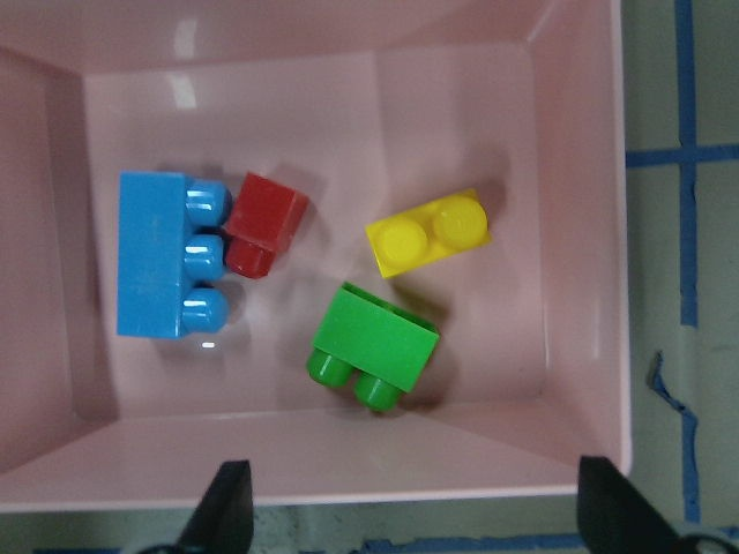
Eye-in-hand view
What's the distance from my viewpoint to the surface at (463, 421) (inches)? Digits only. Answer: 12.2
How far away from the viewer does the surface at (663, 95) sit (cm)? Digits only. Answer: 31.8
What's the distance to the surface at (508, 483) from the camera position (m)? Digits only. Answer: 0.239
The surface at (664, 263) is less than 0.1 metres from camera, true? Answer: No.
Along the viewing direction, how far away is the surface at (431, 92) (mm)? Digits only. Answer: 322
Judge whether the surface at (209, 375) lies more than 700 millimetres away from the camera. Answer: No.
